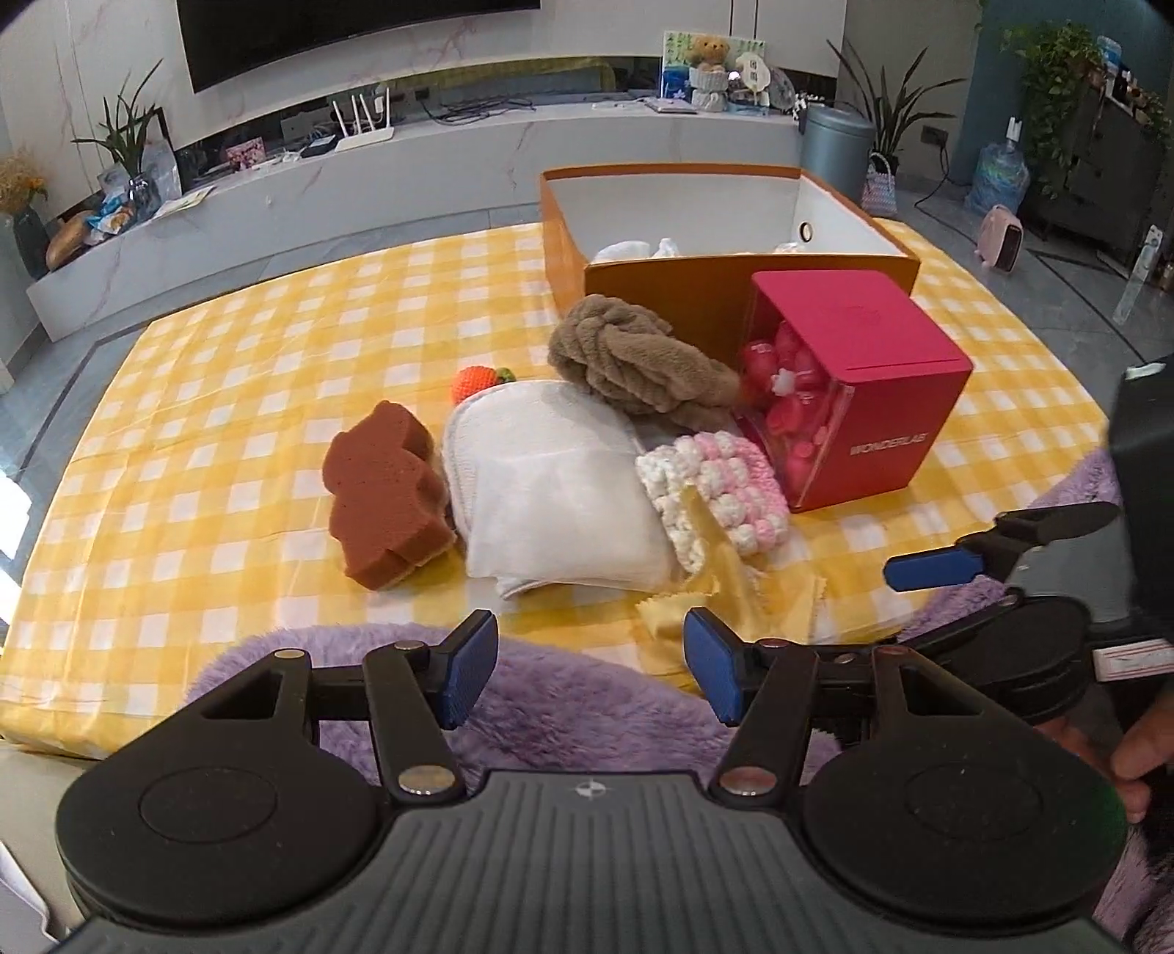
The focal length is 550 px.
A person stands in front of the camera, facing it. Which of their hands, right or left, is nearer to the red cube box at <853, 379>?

Left

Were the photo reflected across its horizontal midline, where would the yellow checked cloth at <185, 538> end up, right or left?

Left

